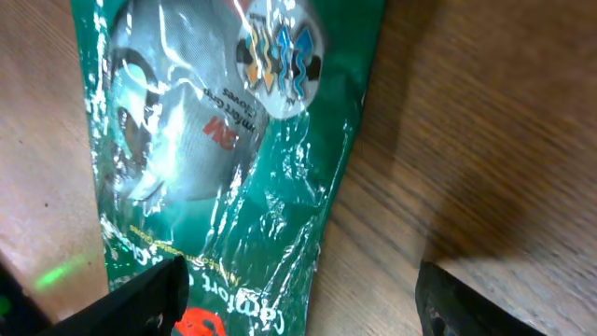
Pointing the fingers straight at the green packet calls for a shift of 23 mm left and 56 mm up.
